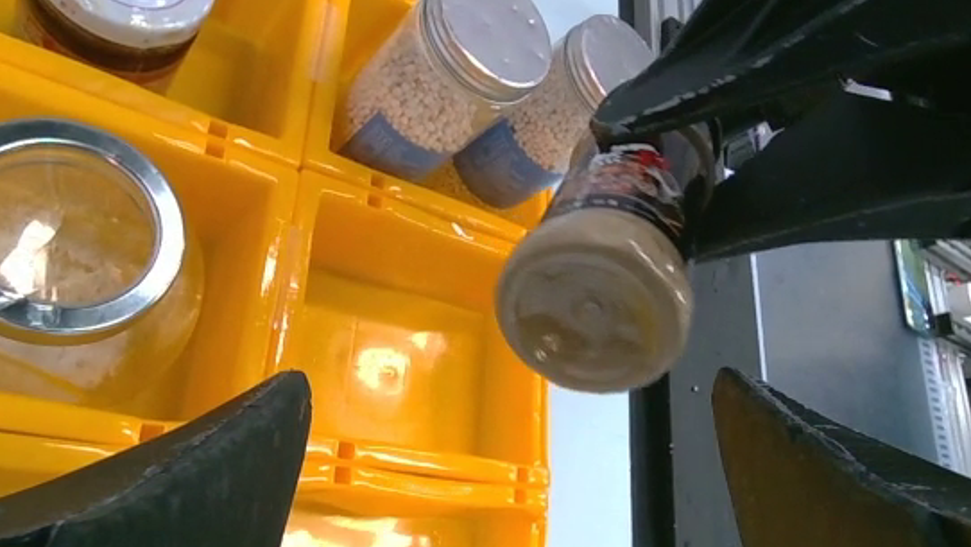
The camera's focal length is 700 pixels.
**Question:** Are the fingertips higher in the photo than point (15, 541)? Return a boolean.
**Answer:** True.

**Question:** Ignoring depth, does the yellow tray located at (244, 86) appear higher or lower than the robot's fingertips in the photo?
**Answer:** Higher.

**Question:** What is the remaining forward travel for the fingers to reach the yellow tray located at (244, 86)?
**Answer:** Approx. 23.8 cm.

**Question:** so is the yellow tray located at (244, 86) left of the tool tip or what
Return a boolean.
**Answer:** True

